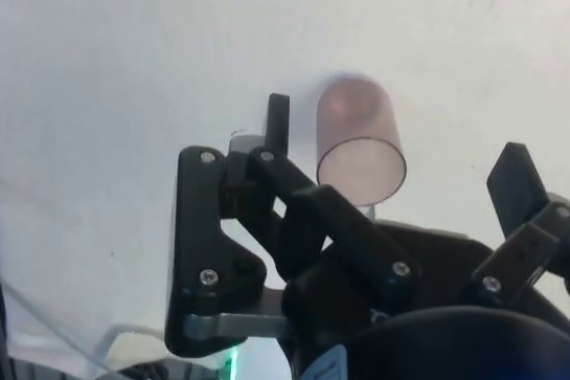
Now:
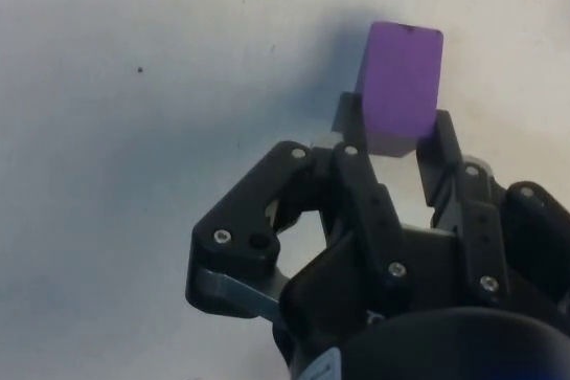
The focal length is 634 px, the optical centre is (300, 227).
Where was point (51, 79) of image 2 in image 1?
out of view
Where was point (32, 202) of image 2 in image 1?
out of view
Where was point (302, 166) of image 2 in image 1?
moved
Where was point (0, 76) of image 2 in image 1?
out of view
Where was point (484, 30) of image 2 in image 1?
out of view
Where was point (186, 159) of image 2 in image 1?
out of view
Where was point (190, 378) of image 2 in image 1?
[238, 127]
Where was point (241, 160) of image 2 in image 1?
out of view
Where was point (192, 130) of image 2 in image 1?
out of view
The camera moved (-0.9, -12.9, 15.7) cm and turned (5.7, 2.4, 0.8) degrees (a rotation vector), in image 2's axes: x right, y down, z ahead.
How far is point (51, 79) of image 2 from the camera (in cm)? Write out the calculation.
In image 1: out of view, so can't triangulate
Depth ≈ 28.0 cm
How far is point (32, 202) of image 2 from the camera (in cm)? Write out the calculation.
In image 1: out of view, so can't triangulate
Depth ≈ 32.1 cm
